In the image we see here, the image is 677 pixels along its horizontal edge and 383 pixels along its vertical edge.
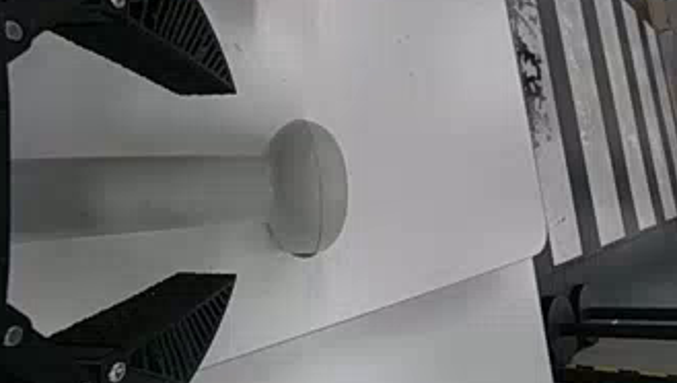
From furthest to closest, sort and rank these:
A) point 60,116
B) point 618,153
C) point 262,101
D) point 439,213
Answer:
point 618,153
point 439,213
point 262,101
point 60,116

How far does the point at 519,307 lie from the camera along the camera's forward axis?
528 millimetres

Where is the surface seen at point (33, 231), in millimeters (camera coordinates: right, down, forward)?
(-124, 16, 196)

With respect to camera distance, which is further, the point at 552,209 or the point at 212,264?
the point at 552,209

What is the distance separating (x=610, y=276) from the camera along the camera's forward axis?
270.5 centimetres

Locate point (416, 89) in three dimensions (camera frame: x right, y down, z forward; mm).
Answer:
(68, -88, 381)

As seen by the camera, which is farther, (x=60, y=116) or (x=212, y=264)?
(x=212, y=264)

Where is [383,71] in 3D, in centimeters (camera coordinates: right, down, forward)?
(3.7, -9.8, 35.8)

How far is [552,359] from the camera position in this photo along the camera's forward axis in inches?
78.87

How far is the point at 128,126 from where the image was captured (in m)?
0.229

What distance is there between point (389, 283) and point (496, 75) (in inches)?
11.33

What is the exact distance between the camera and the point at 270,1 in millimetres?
295

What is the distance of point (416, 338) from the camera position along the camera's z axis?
0.403m

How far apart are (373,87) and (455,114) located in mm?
110

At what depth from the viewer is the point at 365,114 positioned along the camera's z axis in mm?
336

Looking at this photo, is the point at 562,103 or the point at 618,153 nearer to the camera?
the point at 562,103

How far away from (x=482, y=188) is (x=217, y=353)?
289 mm

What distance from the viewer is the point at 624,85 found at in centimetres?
366.5

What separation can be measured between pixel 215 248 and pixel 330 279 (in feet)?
0.263

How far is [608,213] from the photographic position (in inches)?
112.10

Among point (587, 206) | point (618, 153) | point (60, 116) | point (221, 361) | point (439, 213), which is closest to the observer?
point (60, 116)

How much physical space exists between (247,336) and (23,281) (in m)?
0.106

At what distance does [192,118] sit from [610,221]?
10.686ft
